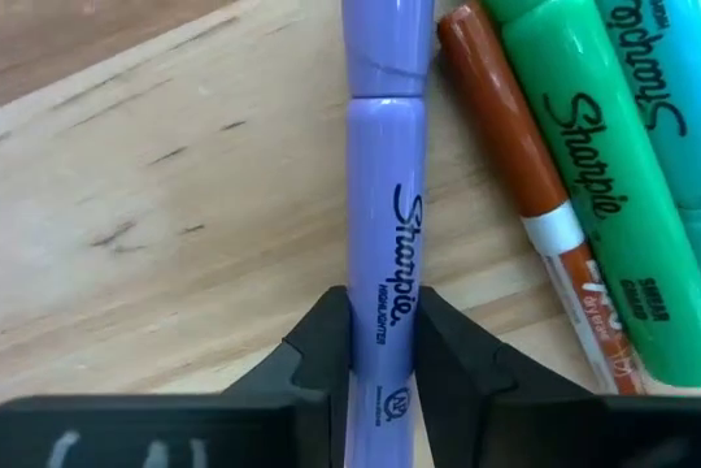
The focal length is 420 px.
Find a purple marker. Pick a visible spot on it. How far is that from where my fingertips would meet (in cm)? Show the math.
Where the fingertips would meet: at (385, 311), depth ~ 11.0 cm
Purple marker: at (386, 195), depth ~ 7.9 cm
Ahead = object depth - fingertip depth = 7.9 - 11.0 = -3.1 cm
Right of the fingertips ~ -0.3 cm
Down from the fingertips ~ -2.7 cm
Distance = sqrt(ahead**2 + right**2 + down**2) = sqrt((-3.1)**2 + (-0.3)**2 + (-2.7)**2) = 4.1 cm
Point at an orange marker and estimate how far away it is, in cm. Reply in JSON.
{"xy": [514, 169], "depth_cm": 8.7}
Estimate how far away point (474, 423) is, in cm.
6.2
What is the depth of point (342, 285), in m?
0.101
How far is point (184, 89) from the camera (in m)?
0.088
